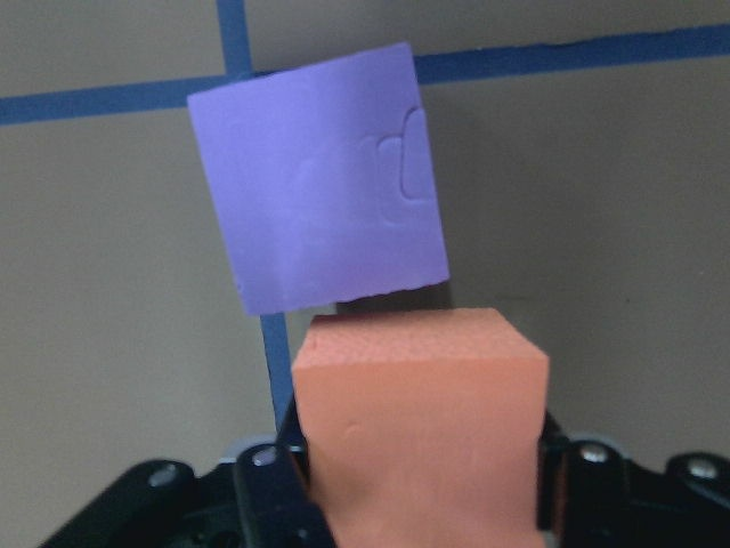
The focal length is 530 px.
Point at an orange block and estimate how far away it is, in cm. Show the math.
Position in the image: (422, 404)
Opposite edges: (302, 428), (541, 428)
Apparent size = 541 − 302 = 239 px
Actual size ≈ 5.3 cm
Distance = focal length × actual size ÷ apparent size = 530 × 5.3 ÷ 239 = 11.8 cm
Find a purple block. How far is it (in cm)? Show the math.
Position in the image: (315, 153)
Opposite edges: (297, 69), (349, 300)
Apparent size = √((349 − 297)² + (300 − 69)²) = 237 px
Actual size ≈ 6.0 cm
Distance = focal length × actual size ÷ apparent size = 530 × 6.0 ÷ 237 = 13.4 cm
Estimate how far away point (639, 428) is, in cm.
21.4
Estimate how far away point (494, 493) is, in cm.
12.2
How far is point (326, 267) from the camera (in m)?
0.143
